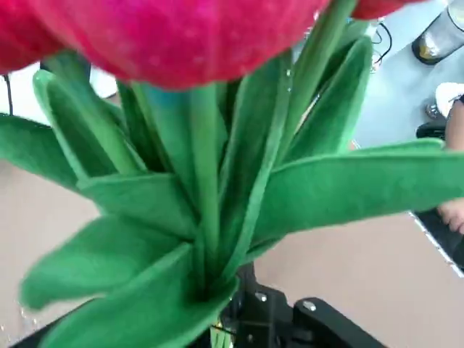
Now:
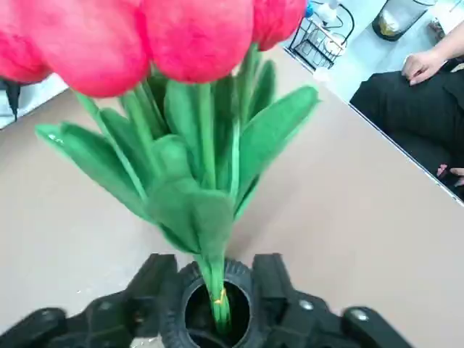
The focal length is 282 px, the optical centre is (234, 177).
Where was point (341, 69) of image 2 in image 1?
[371, 88]
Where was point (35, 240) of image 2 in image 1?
[66, 227]
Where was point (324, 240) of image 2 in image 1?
[307, 266]
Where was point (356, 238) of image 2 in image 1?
[336, 270]
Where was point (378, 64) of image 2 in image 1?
[410, 86]
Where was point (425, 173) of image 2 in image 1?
[414, 220]
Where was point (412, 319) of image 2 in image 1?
out of view
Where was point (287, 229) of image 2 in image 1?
[276, 251]
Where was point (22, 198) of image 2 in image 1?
[60, 190]
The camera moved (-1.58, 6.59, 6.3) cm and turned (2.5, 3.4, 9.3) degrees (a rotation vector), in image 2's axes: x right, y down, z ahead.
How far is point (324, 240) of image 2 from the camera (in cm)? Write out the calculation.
In image 1: (307, 266)
Lens distortion: small
Corrected for the turn = (307, 266) rotated by (-2.5, -3.4, -9.3) degrees = (305, 267)
Shift in y = 267 − 240 = 27 px
Pixels from centre = 267 − 177 = 90 px
Depth = (focal length × move down − pixels from centre × move ahead) / shift = (282 × 6.59 − 90 × 6.3) / 27 = (1858.38 − 567) / 27 = 1291.38 / 27 = 47.8 cm
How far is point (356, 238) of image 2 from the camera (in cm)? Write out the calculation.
In image 1: (336, 270)
Lens distortion: small
Corrected for the turn = (336, 270) rotated by (-2.5, -3.4, -9.3) degrees = (333, 265)
Shift in y = 265 − 238 = 27 px
Pixels from centre = 265 − 177 = 88 px
Depth = (focal length × move down − pixels from centre × move ahead) / shift = (282 × 6.59 − 88 × 6.3) / 27 = (1858.38 − 554.4) / 27 = 1303.98 / 27 = 48.3 cm
